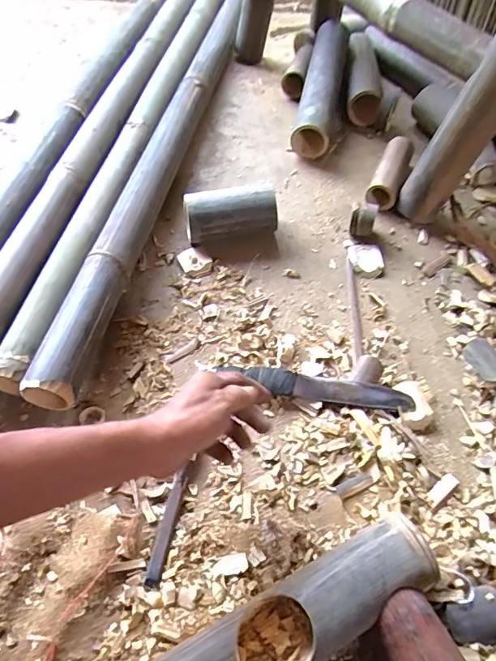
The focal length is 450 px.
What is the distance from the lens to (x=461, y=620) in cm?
45.4

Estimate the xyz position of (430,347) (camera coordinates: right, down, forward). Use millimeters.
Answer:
(261, 24, 646)

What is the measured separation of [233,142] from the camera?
2.898ft

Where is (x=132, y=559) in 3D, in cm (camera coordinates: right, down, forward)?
(-12.3, 24.4, 48.2)

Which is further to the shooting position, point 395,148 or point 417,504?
point 395,148

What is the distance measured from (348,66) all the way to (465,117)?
38.8 cm

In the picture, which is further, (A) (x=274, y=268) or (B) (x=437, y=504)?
(A) (x=274, y=268)

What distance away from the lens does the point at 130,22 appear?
1.025 metres

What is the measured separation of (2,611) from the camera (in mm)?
452

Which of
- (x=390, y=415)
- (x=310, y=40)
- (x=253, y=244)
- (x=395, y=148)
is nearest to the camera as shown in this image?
(x=390, y=415)

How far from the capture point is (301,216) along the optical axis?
777mm

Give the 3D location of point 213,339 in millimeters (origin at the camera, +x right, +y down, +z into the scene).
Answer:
(-49, 12, 646)

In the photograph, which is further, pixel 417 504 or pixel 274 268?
pixel 274 268

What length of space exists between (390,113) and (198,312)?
579mm

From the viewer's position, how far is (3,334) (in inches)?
22.39

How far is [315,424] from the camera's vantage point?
0.579 metres

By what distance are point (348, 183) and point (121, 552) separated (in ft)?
2.260

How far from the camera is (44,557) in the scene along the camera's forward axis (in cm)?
47.9

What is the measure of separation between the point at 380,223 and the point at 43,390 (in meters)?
0.580

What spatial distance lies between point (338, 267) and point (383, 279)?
7.2 centimetres

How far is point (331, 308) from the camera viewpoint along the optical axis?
2.230ft

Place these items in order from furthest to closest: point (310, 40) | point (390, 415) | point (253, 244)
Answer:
point (310, 40) > point (253, 244) > point (390, 415)

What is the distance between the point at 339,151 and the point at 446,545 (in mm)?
697
